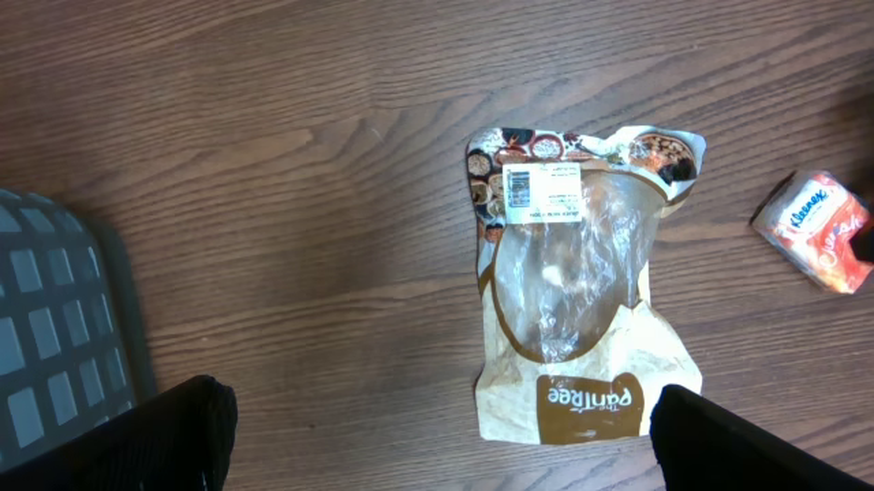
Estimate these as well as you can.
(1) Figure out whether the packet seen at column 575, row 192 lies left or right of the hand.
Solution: Right for the packet seen at column 575, row 192.
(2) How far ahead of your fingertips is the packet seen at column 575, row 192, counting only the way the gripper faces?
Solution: Roughly 0.194 m ahead of the tips.
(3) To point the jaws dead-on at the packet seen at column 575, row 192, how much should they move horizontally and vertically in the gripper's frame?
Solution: Shift 0.087 m right and 0.020 m down.
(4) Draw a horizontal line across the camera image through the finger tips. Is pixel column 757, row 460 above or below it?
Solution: In the camera image, pixel column 757, row 460 is below the finger tips.
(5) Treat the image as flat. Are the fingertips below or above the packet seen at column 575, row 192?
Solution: In the image, the fingertips are below the packet seen at column 575, row 192.
